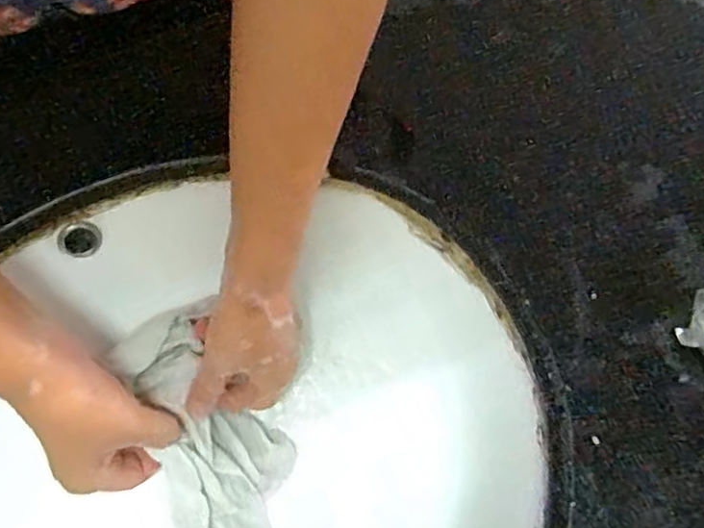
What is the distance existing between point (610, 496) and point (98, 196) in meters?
0.367

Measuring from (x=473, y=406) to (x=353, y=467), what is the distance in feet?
0.348

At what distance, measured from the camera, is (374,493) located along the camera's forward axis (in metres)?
0.490

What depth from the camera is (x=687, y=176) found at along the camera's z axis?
402mm

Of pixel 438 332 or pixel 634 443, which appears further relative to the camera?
pixel 438 332

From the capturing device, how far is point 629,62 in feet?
1.430

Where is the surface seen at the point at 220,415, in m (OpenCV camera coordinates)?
(-0.097, 0.111, 0.479)

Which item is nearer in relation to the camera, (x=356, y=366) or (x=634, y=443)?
(x=634, y=443)

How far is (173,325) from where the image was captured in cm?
45.7

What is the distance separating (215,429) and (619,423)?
277mm

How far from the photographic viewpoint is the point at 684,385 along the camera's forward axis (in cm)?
36.1

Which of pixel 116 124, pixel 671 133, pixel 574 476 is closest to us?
pixel 574 476

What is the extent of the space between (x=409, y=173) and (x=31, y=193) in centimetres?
36.4

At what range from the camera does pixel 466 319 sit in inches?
18.03

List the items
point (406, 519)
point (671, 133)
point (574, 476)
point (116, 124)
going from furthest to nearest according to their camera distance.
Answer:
1. point (116, 124)
2. point (406, 519)
3. point (671, 133)
4. point (574, 476)

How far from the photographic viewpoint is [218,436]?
476 mm

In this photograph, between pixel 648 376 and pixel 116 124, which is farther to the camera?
pixel 116 124

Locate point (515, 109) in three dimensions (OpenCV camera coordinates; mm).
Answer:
(114, -109, 434)

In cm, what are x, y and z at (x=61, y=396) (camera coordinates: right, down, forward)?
(-16.6, 7.5, 37.1)

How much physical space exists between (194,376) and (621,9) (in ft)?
1.331

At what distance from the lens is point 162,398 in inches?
17.41

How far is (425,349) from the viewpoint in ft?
1.568

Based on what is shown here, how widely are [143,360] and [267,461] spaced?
0.398ft
